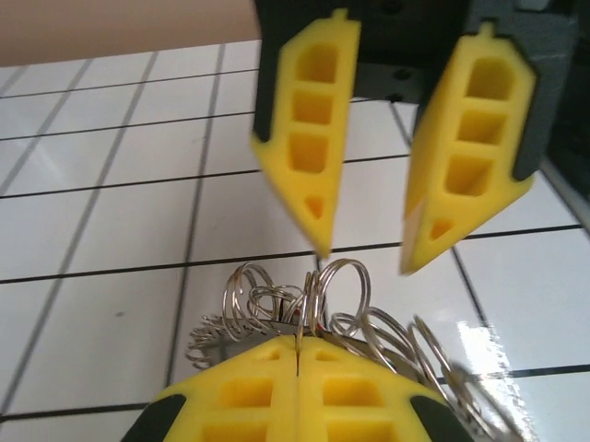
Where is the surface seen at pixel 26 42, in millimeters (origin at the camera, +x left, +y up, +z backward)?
(422, 285, -571)

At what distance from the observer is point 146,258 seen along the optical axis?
28.6 centimetres

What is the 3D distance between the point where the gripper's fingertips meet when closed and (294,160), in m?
0.05

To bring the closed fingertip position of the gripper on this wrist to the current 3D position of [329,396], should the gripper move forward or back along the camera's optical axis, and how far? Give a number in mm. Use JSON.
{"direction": "back", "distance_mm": 21}

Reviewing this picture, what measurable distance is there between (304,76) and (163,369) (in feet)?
0.66

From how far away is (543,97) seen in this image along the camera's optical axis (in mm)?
90

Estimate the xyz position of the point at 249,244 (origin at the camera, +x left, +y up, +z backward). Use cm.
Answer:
(3.4, -1.7, -28.6)

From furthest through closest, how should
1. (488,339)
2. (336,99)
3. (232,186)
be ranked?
1. (232,186)
2. (488,339)
3. (336,99)

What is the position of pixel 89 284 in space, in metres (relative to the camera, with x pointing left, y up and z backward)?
(0.154, -0.046, -0.275)

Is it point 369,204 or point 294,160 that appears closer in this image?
point 294,160

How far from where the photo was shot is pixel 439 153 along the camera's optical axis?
9.4 cm

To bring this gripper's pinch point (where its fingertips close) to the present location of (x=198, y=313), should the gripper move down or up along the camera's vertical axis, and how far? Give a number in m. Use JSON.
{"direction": "down", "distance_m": 0.028}

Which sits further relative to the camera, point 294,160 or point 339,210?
point 339,210

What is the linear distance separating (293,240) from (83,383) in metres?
0.17

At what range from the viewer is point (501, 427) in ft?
0.63

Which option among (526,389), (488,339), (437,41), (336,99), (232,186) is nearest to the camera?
(336,99)

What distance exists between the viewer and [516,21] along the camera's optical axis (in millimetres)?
89

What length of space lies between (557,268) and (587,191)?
3.29 inches

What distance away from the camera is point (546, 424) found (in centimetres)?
19.1

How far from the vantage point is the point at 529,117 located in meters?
0.09

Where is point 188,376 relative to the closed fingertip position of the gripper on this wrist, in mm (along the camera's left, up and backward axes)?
(66, -60, -130)

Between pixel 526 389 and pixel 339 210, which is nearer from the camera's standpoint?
pixel 526 389

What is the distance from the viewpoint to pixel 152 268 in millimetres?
282

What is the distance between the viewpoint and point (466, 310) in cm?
23.6

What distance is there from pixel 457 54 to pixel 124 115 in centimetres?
42.2

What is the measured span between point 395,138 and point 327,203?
11.20 inches

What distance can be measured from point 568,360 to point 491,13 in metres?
0.21
